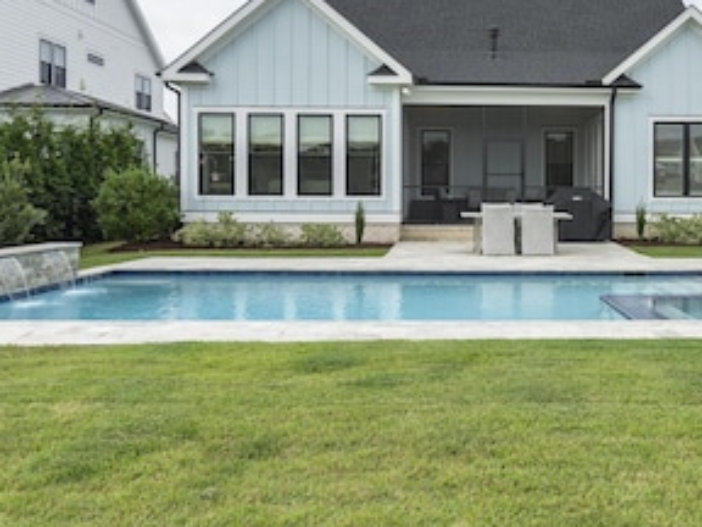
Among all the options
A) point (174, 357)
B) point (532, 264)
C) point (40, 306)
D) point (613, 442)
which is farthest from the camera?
point (532, 264)

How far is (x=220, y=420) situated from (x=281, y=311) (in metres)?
5.50

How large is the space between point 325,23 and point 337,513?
15.2m

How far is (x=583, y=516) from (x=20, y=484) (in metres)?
2.26

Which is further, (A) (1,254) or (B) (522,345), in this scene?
(A) (1,254)

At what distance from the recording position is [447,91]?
1835 centimetres

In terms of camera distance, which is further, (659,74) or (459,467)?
(659,74)

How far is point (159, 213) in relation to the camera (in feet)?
57.1

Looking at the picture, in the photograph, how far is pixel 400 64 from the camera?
1818cm

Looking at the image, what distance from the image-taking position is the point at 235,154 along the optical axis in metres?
17.8

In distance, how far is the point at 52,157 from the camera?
17.3 meters

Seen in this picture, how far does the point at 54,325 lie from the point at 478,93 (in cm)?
1231

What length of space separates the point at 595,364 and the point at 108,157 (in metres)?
14.7

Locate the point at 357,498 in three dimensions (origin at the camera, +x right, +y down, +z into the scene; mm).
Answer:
(38, 909, 3476)

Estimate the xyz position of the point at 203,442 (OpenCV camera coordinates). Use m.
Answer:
(-0.66, 0.82, 4.25)

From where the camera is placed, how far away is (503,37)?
20356 millimetres

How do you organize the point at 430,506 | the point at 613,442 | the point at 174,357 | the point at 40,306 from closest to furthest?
the point at 430,506 → the point at 613,442 → the point at 174,357 → the point at 40,306

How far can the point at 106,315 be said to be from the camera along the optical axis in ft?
32.7

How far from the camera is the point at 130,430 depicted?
446cm

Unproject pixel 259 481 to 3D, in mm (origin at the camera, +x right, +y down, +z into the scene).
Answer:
(-355, 884, 3713)

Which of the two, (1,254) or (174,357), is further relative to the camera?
(1,254)

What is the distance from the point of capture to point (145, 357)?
6.33m

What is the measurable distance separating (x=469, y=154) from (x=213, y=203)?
7.86m
